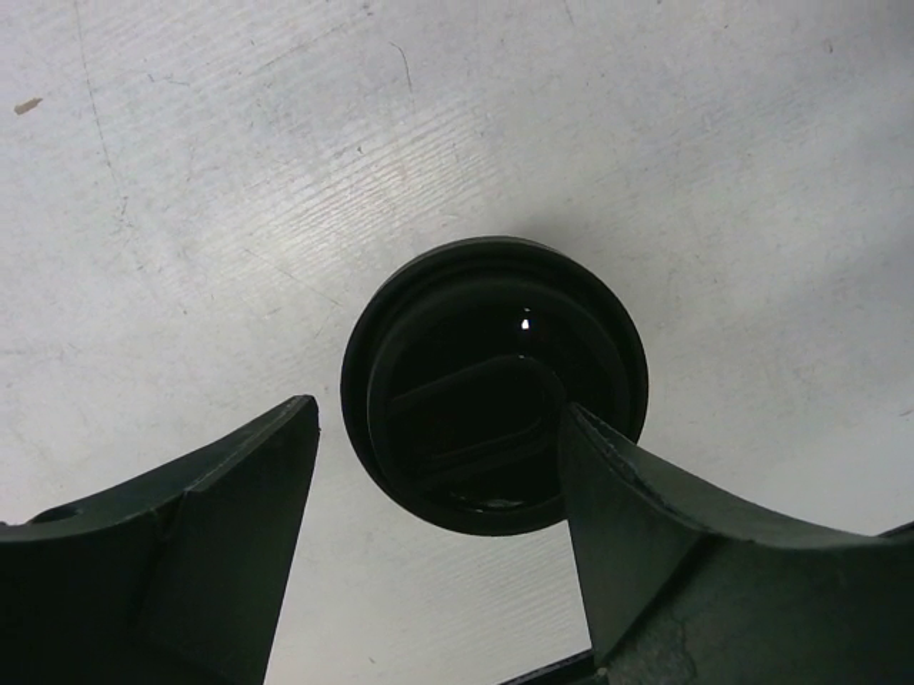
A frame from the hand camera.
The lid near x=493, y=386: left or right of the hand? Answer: right
